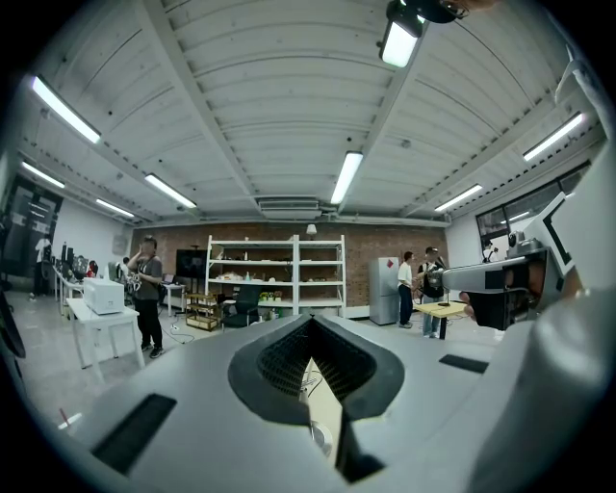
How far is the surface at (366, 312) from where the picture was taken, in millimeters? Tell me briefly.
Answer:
The range from the camera to the surface at (366, 312) is 3330 millimeters.
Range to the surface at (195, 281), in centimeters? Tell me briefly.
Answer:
The surface at (195, 281) is at a depth of 304.2 centimeters.
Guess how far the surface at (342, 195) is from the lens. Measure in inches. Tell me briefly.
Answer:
The distance from the camera to the surface at (342, 195) is 92.3 inches.
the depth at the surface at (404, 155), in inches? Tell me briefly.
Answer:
In this image, the depth of the surface at (404, 155) is roughly 69.6 inches.
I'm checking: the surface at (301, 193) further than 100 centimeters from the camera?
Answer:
yes
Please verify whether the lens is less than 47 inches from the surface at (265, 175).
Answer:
no
